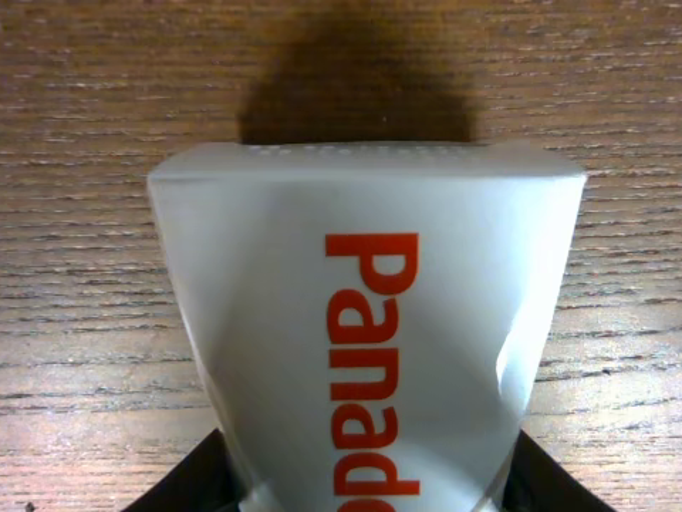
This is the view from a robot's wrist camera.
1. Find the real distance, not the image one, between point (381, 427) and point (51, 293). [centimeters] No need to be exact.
7 cm
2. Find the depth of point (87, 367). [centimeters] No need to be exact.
10 cm
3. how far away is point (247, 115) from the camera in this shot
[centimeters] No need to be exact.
8 cm
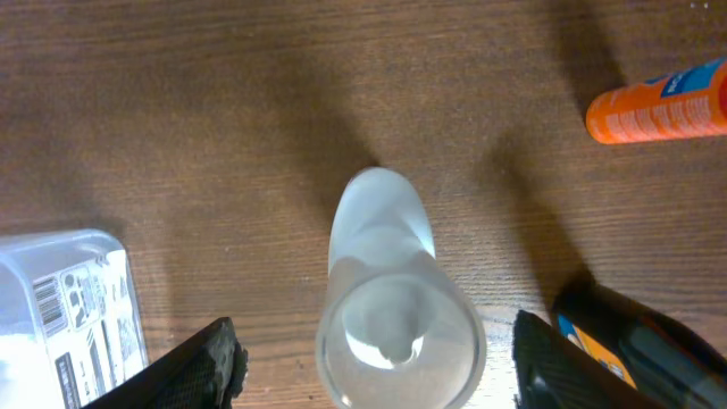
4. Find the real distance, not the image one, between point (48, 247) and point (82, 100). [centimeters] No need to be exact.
8 cm
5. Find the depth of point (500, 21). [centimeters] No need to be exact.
19 cm
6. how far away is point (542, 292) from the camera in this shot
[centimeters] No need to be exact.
21 cm
